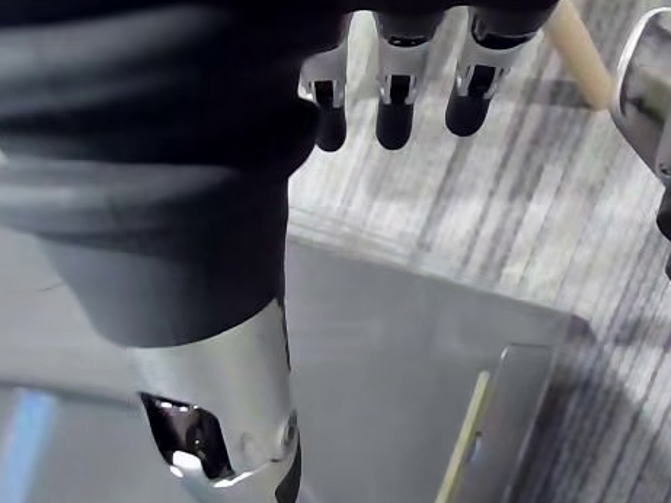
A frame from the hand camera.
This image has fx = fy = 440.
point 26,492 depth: 0.126 meters
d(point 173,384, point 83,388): 0.089 meters
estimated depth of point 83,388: 0.130 meters
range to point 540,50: 0.458 meters
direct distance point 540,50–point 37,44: 0.520 meters
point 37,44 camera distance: 0.041 meters
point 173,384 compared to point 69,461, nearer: Point 173,384
